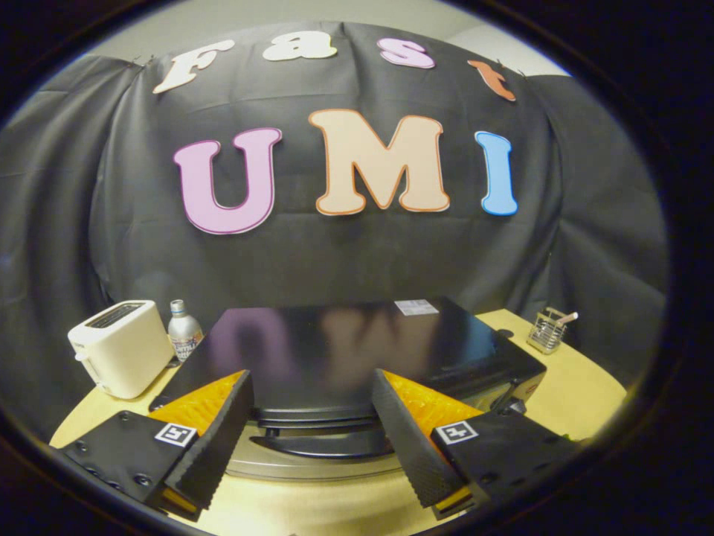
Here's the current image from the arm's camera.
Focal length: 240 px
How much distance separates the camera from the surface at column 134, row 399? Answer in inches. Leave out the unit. 8.9
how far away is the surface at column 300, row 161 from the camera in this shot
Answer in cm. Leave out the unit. 51.4
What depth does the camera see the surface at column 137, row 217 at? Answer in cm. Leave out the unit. 46.4
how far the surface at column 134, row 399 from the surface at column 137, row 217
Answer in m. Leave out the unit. 0.552
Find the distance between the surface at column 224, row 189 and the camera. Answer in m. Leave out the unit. 0.506
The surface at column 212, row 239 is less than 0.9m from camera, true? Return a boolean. True
